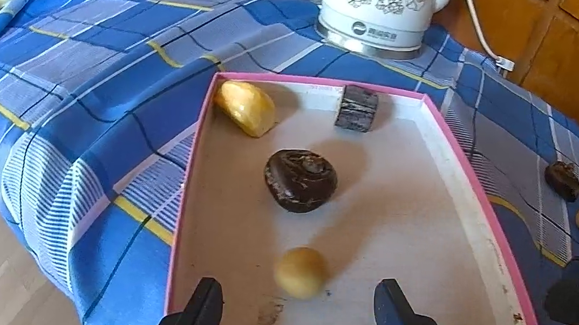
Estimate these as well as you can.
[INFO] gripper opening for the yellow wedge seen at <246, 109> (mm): 33
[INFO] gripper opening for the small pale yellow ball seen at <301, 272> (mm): 26
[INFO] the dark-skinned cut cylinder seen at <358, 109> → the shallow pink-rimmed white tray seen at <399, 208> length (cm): 8
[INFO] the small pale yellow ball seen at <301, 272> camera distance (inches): 6
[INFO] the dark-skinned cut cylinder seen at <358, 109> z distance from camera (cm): 24
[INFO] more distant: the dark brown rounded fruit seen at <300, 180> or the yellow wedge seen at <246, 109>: yellow wedge
